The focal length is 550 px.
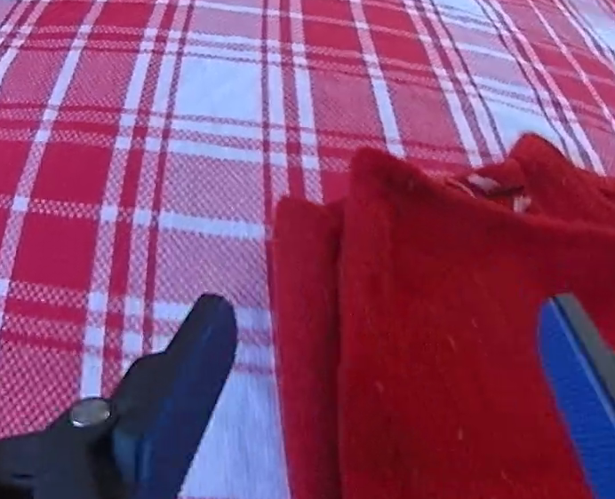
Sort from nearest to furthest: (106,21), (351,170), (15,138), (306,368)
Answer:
(306,368) < (351,170) < (15,138) < (106,21)

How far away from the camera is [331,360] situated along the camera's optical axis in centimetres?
16.3

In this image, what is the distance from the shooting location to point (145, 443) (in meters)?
0.074

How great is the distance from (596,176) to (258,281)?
0.187 meters

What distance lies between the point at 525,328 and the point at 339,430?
83mm

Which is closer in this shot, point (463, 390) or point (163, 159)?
point (463, 390)

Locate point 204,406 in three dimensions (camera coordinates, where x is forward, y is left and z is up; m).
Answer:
(0.096, 0.019, -0.029)

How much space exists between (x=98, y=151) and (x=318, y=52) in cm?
13.6

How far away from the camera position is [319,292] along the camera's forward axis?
0.574ft

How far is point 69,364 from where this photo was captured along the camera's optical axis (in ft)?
0.571

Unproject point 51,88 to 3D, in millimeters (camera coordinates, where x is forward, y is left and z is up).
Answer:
(251, 134, 77)

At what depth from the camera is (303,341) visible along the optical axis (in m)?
0.166

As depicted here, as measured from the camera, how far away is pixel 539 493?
147 mm

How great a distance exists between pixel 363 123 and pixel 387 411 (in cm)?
15.1

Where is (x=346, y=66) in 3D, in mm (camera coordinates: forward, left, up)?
(288, -20, 101)

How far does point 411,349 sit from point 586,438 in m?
0.092

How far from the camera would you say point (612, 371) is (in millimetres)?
80

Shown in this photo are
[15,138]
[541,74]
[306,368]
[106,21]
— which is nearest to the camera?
[306,368]

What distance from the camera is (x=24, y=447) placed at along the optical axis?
2.96 inches

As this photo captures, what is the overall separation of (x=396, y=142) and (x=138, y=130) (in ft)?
0.401

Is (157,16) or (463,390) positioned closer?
(463,390)

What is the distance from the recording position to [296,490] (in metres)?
0.142
